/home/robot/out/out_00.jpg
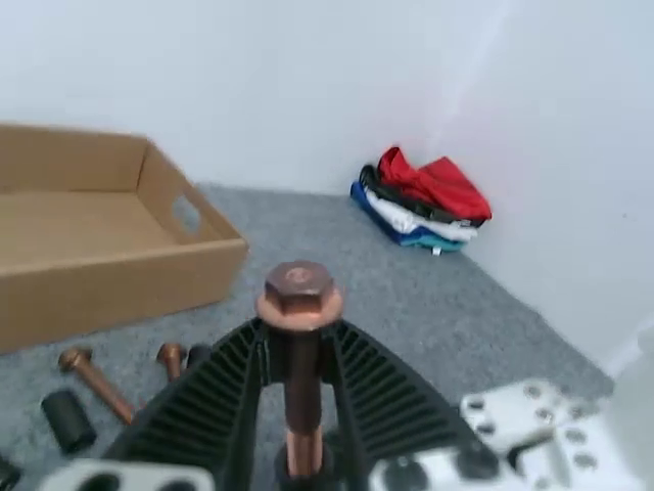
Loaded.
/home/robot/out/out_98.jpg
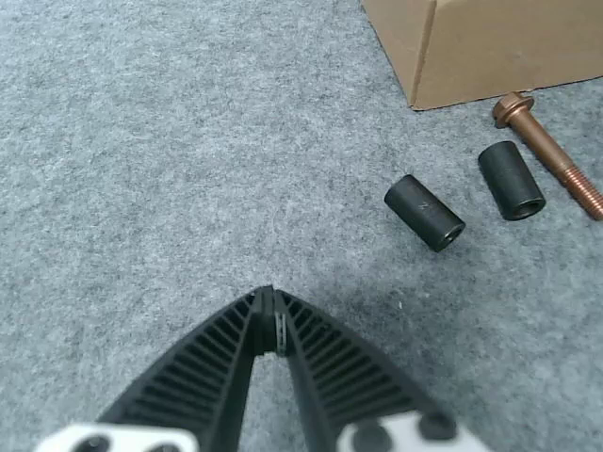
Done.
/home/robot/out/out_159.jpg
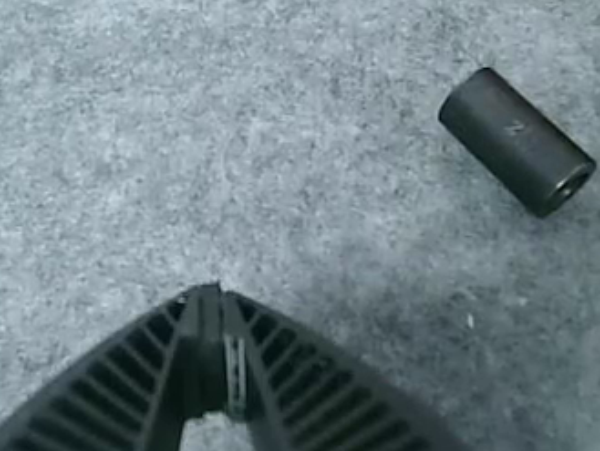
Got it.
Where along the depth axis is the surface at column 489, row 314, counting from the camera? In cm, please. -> 18.6cm.
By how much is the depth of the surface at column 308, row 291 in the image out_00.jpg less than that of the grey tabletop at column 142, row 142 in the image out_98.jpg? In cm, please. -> 12.6cm.
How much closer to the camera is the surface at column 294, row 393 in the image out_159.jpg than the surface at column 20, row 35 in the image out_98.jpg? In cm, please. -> 17.8cm.
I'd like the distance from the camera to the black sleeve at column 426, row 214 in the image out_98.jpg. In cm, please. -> 18.5cm.
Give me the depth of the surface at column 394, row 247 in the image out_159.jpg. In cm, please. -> 19.3cm.
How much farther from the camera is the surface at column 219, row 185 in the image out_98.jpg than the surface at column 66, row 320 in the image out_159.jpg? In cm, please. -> 3.0cm.
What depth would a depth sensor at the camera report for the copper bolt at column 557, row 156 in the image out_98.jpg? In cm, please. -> 20.3cm.
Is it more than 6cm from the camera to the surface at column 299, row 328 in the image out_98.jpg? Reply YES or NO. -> YES.
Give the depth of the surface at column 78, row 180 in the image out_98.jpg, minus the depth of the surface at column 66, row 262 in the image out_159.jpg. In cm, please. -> 3.0cm.
